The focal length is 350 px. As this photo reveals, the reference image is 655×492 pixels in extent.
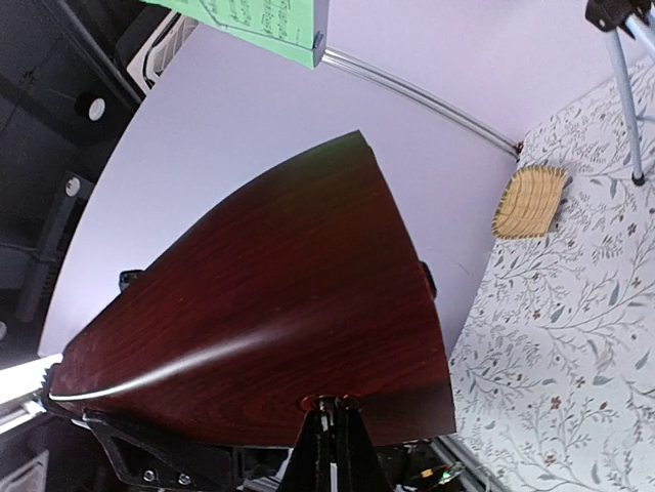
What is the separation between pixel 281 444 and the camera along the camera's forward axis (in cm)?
12.1

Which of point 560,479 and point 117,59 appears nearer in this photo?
point 560,479

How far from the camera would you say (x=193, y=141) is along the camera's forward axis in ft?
2.510

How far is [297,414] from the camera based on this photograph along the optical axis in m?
0.098

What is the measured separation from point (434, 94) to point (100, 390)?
90.3 cm

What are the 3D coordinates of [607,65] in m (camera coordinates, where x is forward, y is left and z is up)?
(0.439, -0.510, 0.326)

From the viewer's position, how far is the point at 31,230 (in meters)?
2.256

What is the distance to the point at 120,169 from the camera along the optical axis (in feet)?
2.427

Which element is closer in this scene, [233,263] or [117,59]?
[233,263]

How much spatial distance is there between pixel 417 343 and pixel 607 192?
537mm

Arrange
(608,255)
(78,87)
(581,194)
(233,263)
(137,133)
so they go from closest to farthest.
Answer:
(233,263), (608,255), (581,194), (137,133), (78,87)

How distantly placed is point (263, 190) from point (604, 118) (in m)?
0.652

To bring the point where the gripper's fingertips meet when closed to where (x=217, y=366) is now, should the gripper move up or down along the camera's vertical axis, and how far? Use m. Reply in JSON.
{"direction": "up", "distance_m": 0.021}

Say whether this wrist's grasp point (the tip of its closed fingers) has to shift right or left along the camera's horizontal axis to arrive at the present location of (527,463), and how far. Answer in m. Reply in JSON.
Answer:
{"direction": "right", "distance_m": 0.259}

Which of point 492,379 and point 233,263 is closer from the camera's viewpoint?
point 233,263

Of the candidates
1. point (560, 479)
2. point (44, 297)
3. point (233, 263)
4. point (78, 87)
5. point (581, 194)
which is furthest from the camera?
point (44, 297)

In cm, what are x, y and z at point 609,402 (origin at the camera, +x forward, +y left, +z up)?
(27.3, -31.3, -17.7)

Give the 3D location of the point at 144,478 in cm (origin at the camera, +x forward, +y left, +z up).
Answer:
(13.6, 9.6, -12.2)

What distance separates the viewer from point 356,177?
9.0 centimetres

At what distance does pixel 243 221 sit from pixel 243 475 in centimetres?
14.9

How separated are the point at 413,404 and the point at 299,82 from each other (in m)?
0.851

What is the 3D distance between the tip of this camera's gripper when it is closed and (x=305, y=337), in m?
0.037

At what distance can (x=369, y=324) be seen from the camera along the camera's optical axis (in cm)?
7.2

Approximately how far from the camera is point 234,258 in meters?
0.092

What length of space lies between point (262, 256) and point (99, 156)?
3399mm

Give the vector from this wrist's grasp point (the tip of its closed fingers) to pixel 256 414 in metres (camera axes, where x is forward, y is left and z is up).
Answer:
(0.007, 0.024, -0.002)

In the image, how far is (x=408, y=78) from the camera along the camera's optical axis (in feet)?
2.603
